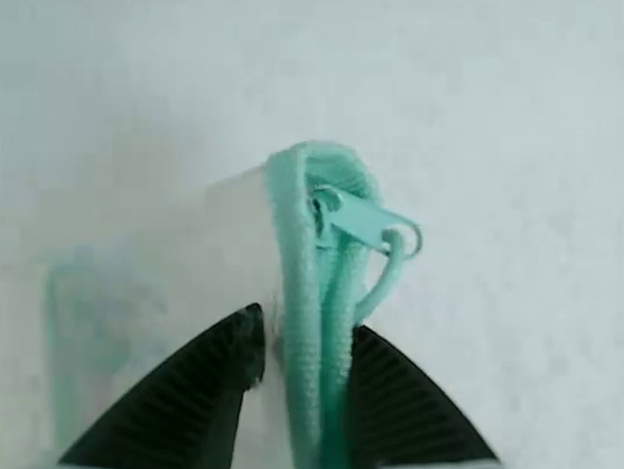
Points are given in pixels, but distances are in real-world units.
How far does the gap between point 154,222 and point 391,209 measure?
0.114 meters

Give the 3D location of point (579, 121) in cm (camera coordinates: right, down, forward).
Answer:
(12.0, -5.1, 23.8)

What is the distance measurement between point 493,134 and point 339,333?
159 millimetres

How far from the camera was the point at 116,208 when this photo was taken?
0.255 meters

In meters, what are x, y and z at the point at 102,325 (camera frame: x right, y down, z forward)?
(-0.102, 0.044, 0.254)

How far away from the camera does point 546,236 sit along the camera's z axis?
0.237 m

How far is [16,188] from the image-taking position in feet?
0.853

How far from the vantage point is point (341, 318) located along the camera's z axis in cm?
12.3

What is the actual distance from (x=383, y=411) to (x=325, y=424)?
2.3cm

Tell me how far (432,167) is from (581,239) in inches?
2.90

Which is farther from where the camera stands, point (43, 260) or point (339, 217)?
point (43, 260)

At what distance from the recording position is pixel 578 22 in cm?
24.0

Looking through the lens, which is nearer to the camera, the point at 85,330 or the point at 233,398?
the point at 233,398

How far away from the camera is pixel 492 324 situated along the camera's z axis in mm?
238

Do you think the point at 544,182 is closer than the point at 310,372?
No

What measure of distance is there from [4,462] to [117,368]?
0.248 ft

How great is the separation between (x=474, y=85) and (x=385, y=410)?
0.187m

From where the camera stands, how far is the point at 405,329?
24.1 cm

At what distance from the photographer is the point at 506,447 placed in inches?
9.26

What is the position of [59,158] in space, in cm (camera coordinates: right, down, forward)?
(-12.4, -3.7, 25.9)

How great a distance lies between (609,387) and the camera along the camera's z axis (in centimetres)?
23.3
